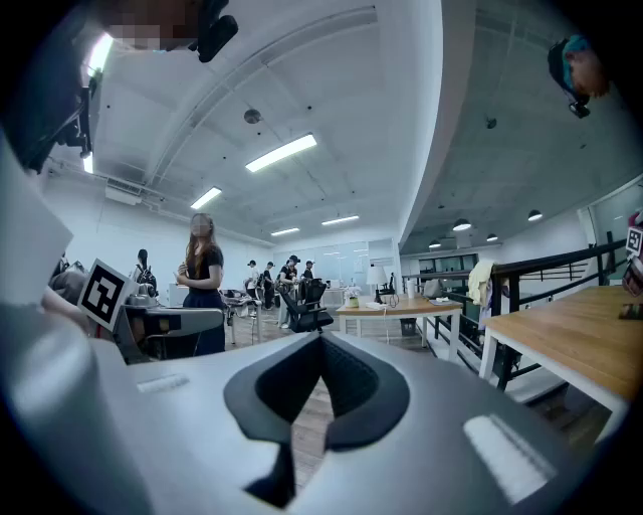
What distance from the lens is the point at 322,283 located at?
2930 mm

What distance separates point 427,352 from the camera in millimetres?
1488

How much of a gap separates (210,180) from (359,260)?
205.83 inches

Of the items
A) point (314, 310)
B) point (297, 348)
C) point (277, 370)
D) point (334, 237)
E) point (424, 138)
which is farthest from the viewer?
point (334, 237)

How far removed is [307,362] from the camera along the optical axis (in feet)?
0.291

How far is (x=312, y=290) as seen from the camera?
2.807m

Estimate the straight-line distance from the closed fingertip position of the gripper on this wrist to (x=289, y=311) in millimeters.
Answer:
2092

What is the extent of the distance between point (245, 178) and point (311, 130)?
7.057 feet

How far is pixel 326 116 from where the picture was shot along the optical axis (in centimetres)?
205.4

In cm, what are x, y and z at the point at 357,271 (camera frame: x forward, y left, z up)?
(531.0, -128.5, -48.1)

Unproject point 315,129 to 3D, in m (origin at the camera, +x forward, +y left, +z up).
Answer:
(2.327, 0.096, 2.390)

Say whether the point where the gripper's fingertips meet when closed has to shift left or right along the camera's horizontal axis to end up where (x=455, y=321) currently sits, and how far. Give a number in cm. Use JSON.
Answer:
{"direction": "right", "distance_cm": 101.4}

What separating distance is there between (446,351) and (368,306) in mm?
1267

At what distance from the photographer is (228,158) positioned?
8.779 ft

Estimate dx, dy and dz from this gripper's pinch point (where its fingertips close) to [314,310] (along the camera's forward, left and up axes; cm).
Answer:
(181.1, 7.4, -63.6)

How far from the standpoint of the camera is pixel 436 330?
169.3 cm

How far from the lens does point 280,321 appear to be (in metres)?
3.100

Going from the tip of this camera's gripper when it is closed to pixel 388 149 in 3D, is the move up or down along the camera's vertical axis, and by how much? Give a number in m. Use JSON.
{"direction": "up", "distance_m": 2.404}

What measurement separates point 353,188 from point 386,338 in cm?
400.5

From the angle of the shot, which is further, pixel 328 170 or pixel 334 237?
pixel 334 237

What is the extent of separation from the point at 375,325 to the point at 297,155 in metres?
4.019

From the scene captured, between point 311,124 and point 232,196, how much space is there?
10.814 feet

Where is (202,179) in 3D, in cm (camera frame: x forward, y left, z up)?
(309.4, 309.2, 203.5)

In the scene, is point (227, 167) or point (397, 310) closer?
point (397, 310)

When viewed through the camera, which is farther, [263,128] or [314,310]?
[263,128]

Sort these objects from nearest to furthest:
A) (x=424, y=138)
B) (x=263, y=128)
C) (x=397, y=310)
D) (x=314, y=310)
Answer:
(x=397, y=310), (x=424, y=138), (x=314, y=310), (x=263, y=128)

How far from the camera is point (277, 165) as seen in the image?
3.225 m
